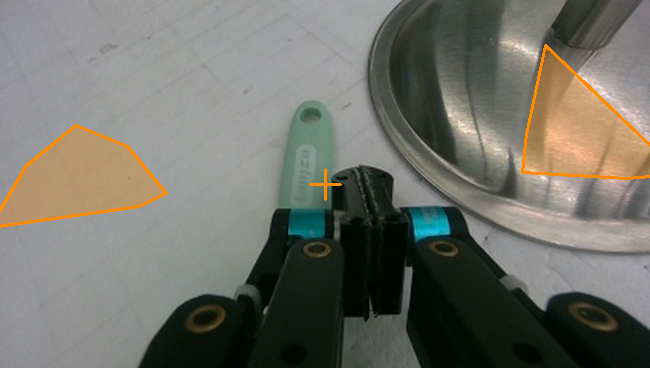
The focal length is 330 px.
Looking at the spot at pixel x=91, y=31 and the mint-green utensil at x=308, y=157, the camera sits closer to the mint-green utensil at x=308, y=157.
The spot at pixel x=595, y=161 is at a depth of 10 centimetres.
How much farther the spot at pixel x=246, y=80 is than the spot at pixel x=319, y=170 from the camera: 3 centimetres.
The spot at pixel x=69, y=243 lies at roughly 11 centimetres from the camera.
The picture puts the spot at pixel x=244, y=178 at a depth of 12 centimetres.
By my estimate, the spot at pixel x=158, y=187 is 12 centimetres from the camera.
